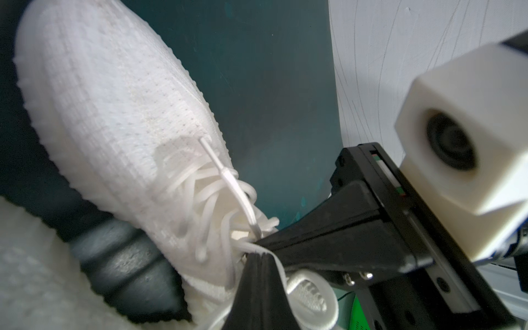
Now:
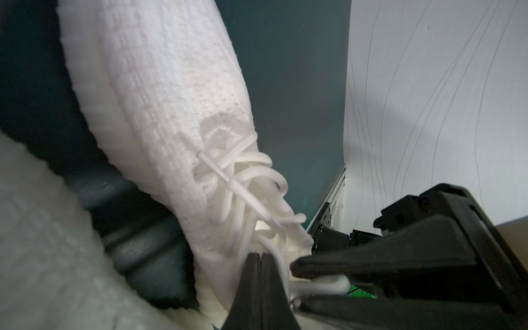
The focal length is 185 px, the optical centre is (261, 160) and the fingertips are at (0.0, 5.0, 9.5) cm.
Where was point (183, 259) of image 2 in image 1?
[170, 274]
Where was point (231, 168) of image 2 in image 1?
[191, 185]
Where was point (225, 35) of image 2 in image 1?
[176, 68]
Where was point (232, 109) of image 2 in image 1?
[194, 131]
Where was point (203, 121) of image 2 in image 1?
[161, 148]
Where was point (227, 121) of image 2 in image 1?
[190, 143]
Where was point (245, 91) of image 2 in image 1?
[204, 113]
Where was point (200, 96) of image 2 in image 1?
[155, 127]
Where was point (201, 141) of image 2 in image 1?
[154, 166]
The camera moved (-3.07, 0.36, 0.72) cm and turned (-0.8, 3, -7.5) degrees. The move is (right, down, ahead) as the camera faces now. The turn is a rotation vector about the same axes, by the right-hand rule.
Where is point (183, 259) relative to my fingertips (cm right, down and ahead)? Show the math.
In image 1: (170, 274)
Lens distortion: small
Corrected for the turn = (170, 274) rotated by (0.8, -3, 7.5) degrees = (144, 260)
Parallax in x = 144 - 183 = -39 px
Pixels from centre = 144 - 261 = -117 px
Depth = (focal length * move right - pixels from centre * move ahead) / parallax = (185 * (-3.07) - (-117) * 0.72) / (-39) = (-567.95 - (-84.24)) / (-39) = -483.71 / (-39) = 12.4 cm
Right of the camera: about -5.3 cm
Down from the camera: about 6.3 cm
From the fingertips = (right, down, depth) - fingertips = (-5.3, 6.3, 12.4) - (0.0, 5.0, 9.5) = (-5.3, 1.3, 2.9) cm
Would closing now pinch that exact spot? no
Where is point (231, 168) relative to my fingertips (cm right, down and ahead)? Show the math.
In image 1: (191, 185)
Lens distortion: small
Corrected for the turn = (191, 185) rotated by (0.8, -3, 7.5) degrees = (177, 173)
Parallax in x = 177 - 231 = -54 px
Pixels from centre = 177 - 261 = -84 px
Depth = (focal length * move right - pixels from centre * move ahead) / parallax = (185 * (-3.07) - (-84) * 0.72) / (-54) = (-567.95 - (-60.48)) / (-54) = -507.47 / (-54) = 9.4 cm
Right of the camera = (x - centre x) * depth / focal length = (231 - 261) * 9.4 / 185 = -1.5 cm
Down from the camera = (y - centre y) * depth / focal length = (168 - 160) * 9.4 / 185 = 0.4 cm
From the fingertips = (right, down, depth) - fingertips = (-1.5, 0.4, 9.4) - (0.0, 5.0, 9.5) = (-1.5, -4.6, -0.1) cm
Would closing now pinch that exact spot? no
